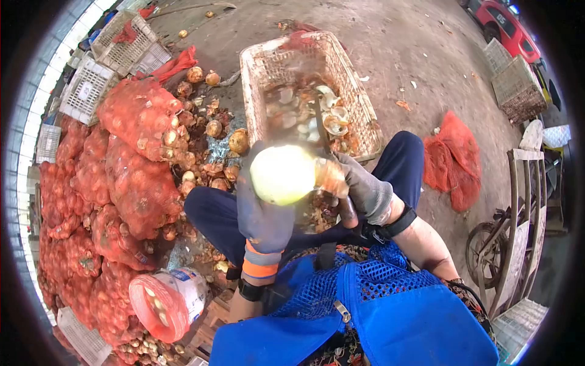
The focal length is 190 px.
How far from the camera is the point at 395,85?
71.8cm

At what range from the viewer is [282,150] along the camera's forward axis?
242 mm

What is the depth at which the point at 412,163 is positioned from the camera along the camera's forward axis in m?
0.346

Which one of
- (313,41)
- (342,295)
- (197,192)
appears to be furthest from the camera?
(313,41)

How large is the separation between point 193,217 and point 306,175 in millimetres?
327

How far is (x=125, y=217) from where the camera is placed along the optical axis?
0.581 meters

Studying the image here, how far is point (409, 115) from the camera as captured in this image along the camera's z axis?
0.693 m

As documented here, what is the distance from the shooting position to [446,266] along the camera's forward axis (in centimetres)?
21.0

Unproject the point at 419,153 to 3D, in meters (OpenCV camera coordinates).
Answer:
(0.289, -0.075, 0.340)

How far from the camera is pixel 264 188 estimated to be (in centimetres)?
21.7

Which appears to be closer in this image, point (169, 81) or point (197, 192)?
point (197, 192)

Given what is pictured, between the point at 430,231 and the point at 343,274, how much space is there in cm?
17.8

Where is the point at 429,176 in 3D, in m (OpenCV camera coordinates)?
(0.579, -0.045, 0.620)

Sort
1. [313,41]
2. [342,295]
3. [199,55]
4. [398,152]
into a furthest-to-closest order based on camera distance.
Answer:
[199,55]
[313,41]
[398,152]
[342,295]

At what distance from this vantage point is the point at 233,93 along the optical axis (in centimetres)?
84.7

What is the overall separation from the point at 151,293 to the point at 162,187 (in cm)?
46.8

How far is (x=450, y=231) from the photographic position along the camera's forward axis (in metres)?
0.606

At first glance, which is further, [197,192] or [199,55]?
[199,55]

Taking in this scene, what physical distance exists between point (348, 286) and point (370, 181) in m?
0.145

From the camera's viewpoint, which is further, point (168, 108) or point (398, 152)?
point (168, 108)

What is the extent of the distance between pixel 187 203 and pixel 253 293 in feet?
0.891

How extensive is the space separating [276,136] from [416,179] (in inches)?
20.01

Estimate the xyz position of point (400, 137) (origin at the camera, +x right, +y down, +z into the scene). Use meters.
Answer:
(0.255, -0.114, 0.365)
